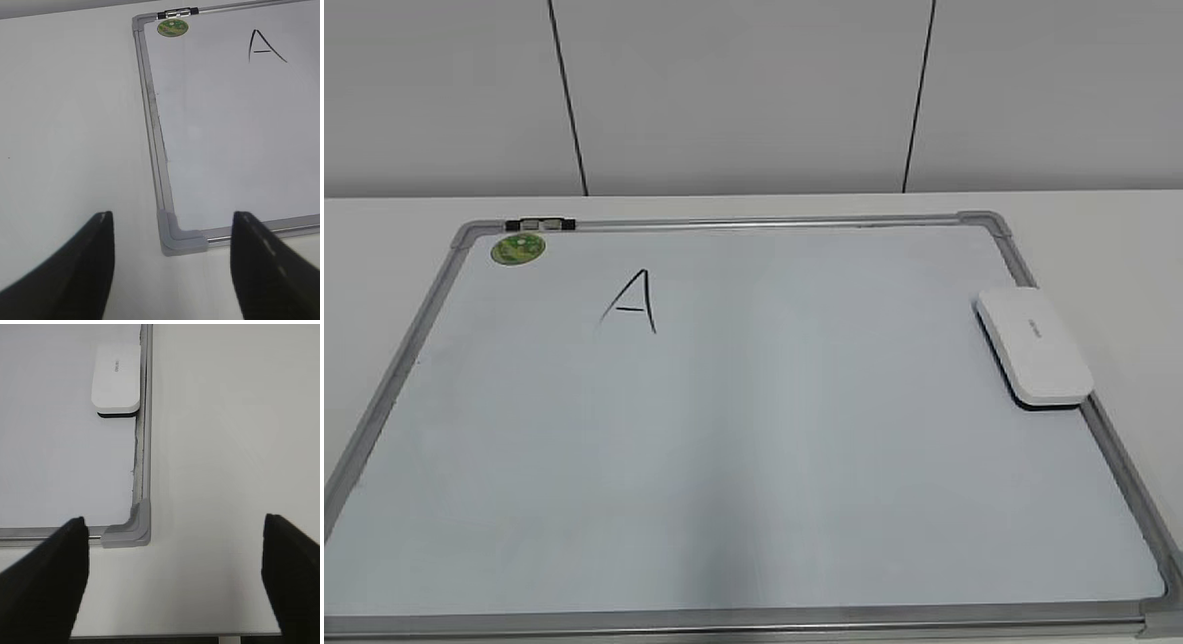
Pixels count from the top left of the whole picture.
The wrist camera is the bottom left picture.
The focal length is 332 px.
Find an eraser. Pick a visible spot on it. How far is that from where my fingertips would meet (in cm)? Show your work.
Where the fingertips would meet: at (174, 538), depth ~ 12.1 cm
Eraser: at (117, 377), depth ~ 45.0 cm
Forward = object depth - fingertip depth = 45.0 - 12.1 = 32.9 cm
Right of the fingertips ~ -8.1 cm
Down from the fingertips ~ -14.8 cm
Distance = sqrt(forward**2 + right**2 + down**2) = sqrt(32.9**2 + (-8.1)**2 + (-14.8)**2) = 37.0 cm
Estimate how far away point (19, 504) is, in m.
0.355
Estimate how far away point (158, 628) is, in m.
0.292
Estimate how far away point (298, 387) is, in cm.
47.2
